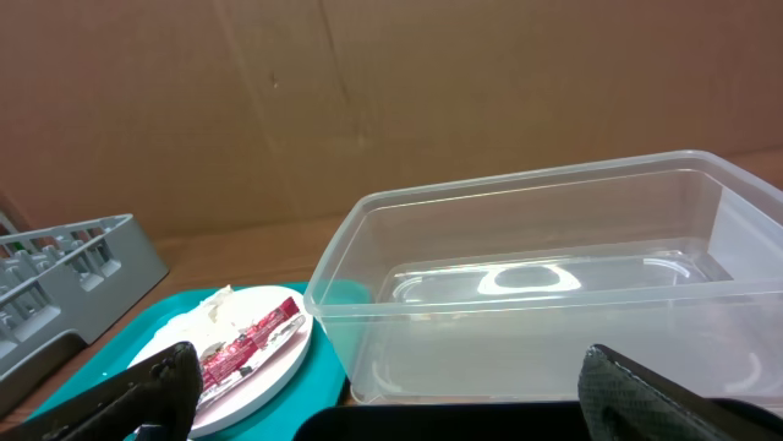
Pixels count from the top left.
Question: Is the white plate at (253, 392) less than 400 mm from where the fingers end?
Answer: Yes

